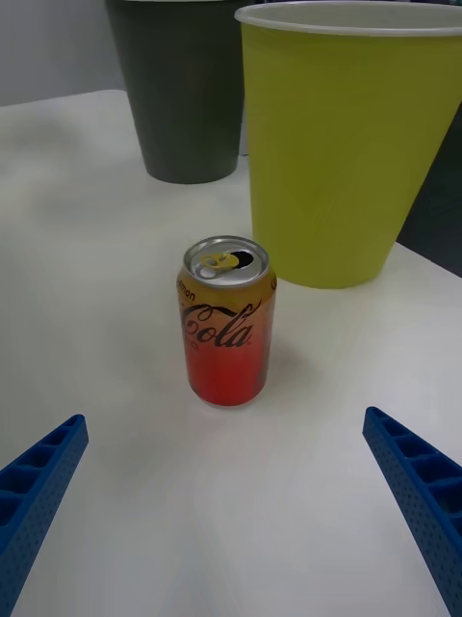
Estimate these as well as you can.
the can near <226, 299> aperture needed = 6.3 centimeters
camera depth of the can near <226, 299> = 22.5 centimeters
